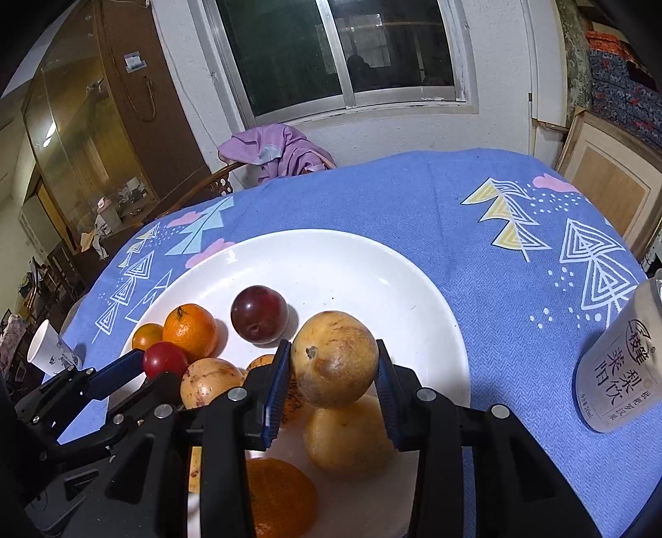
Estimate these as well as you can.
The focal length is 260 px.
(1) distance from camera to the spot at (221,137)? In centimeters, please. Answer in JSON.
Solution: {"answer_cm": 106.5}
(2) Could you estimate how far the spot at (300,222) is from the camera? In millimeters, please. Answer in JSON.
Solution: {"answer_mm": 286}
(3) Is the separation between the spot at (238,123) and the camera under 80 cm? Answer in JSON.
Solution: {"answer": false}
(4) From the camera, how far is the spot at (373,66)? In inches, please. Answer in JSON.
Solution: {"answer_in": 33.3}
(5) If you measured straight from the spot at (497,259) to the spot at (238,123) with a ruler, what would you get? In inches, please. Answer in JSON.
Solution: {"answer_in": 53.4}
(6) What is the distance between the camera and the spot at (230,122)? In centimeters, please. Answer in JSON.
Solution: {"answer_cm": 102.4}
